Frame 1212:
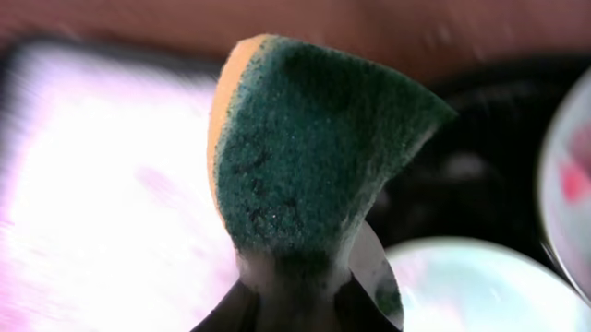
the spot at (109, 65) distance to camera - 187 mm
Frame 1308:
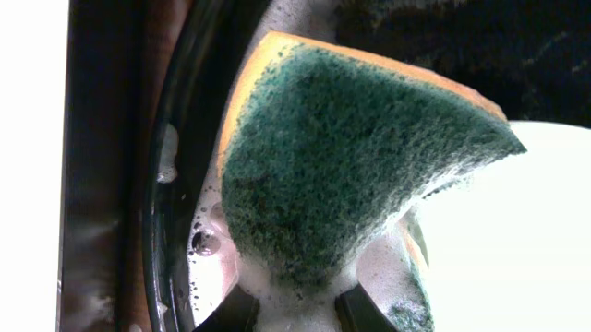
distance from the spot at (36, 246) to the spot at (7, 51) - 52 mm
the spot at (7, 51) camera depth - 73 mm
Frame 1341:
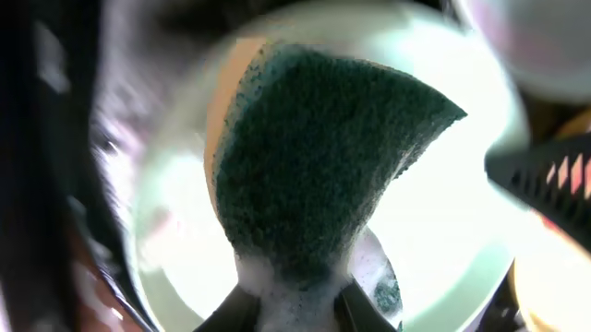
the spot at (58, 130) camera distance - 113 mm
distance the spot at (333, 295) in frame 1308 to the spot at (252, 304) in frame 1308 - 19 mm
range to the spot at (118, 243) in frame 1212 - 182 mm
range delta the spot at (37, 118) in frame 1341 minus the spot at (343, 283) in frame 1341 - 37 mm
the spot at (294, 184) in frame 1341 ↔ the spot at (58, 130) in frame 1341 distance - 100 mm
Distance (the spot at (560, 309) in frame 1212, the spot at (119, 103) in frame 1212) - 291 mm
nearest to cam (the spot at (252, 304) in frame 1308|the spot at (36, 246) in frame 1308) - the spot at (252, 304) in frame 1308
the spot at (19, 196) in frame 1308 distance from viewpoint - 81 mm
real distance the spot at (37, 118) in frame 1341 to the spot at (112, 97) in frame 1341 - 27 mm
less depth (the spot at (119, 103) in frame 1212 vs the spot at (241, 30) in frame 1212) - the spot at (119, 103) in frame 1212
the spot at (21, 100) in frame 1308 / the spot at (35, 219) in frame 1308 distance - 32 mm
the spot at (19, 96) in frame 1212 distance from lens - 188 mm
